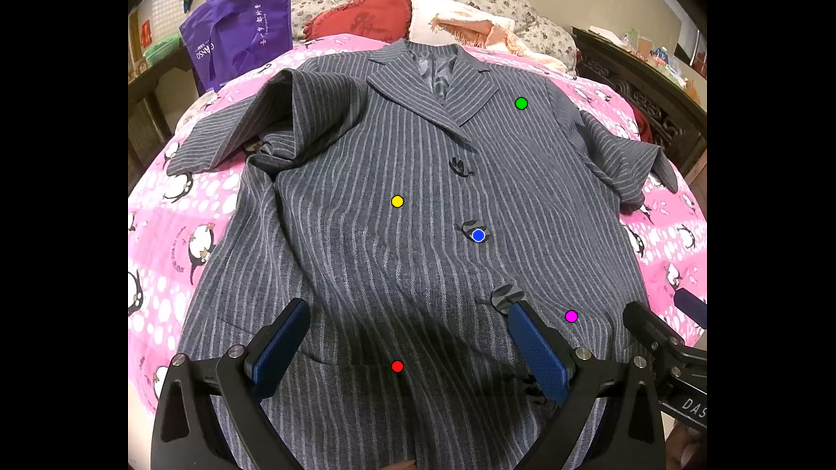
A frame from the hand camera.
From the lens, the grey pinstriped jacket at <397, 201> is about 0.184 meters away.
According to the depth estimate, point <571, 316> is 0.126 meters from the camera.
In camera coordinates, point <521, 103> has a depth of 0.284 meters.
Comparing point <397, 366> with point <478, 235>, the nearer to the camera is point <397, 366>.
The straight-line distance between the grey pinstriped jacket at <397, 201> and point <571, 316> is 0.152 meters.
